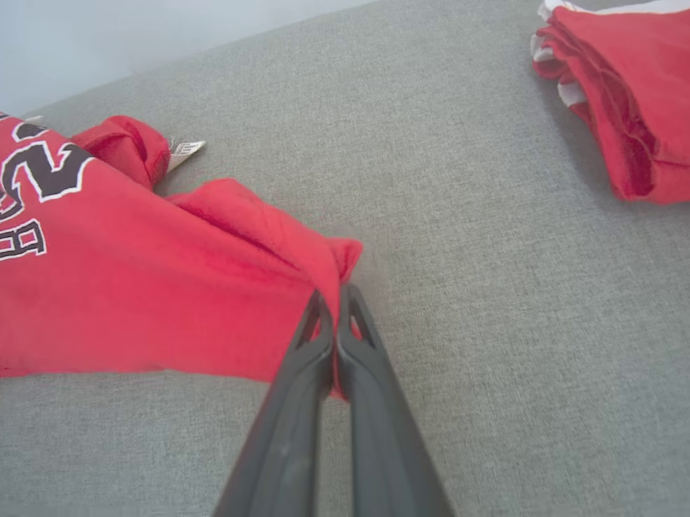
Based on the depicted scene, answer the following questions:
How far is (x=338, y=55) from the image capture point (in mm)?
297

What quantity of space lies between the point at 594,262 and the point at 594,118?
0.241 feet

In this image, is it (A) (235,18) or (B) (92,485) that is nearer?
(B) (92,485)

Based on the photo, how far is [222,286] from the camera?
19.1cm

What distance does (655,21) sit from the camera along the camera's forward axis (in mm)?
202

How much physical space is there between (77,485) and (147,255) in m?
0.132

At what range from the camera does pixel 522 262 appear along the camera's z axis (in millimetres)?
186

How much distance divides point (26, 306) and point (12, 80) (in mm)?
485

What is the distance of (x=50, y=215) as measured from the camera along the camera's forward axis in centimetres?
20.6

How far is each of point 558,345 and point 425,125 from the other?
157mm

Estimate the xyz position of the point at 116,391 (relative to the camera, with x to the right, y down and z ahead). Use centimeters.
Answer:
(-13.1, 7.6, 19.6)

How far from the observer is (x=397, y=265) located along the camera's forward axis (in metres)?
0.197

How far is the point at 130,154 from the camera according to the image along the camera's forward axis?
0.245 meters

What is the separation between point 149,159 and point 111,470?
0.195 m

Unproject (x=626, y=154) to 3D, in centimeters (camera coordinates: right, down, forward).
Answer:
(13.7, -5.1, 17.0)

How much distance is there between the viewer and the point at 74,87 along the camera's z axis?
20.76 inches

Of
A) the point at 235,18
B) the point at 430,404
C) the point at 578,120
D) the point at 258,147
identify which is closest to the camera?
the point at 430,404

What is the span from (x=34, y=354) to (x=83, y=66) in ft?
1.562

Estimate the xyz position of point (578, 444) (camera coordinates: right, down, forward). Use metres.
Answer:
(0.106, 0.084, 0.149)

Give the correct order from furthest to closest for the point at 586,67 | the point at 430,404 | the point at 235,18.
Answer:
1. the point at 235,18
2. the point at 586,67
3. the point at 430,404

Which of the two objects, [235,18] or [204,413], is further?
[235,18]

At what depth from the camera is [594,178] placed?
0.200m

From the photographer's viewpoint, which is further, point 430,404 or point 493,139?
point 493,139
